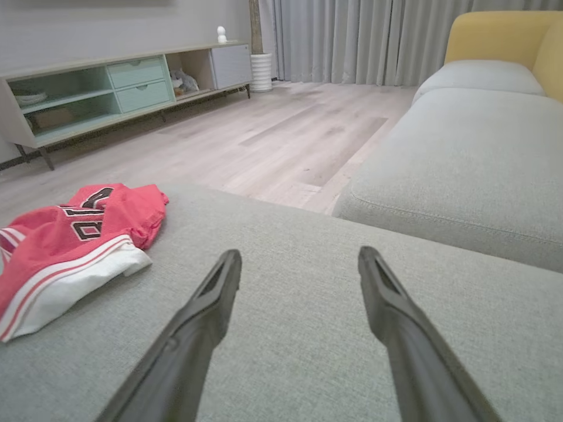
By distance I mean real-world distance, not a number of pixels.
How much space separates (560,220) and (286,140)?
1.61 metres

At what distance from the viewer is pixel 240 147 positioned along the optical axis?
1.87 meters

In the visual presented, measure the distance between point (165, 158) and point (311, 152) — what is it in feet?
2.84

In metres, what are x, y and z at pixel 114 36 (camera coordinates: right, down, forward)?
(-1.199, -1.254, 2.200)

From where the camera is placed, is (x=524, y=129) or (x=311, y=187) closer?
(x=524, y=129)

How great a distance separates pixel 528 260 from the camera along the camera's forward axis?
1.385ft

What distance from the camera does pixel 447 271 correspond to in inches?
11.93

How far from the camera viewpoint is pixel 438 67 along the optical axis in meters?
3.08

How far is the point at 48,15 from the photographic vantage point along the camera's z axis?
1.83m

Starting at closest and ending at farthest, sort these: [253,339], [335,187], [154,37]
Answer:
[253,339] → [335,187] → [154,37]

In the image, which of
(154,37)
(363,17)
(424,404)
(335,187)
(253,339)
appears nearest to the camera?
(424,404)

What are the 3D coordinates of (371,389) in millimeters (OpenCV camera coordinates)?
(66, 131, 199)

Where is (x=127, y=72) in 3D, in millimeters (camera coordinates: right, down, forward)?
(-1011, -906, 2008)

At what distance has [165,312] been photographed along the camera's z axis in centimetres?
28.2

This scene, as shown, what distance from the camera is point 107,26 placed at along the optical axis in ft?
7.03

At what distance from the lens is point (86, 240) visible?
366 mm

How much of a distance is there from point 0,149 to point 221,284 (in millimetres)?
2438

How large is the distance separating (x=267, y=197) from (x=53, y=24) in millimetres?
1827

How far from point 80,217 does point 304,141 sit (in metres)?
1.64

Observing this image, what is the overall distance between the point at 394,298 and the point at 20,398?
0.31 meters

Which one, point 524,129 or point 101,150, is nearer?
point 524,129

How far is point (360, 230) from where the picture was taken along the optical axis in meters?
0.39

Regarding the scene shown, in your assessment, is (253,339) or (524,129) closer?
(253,339)
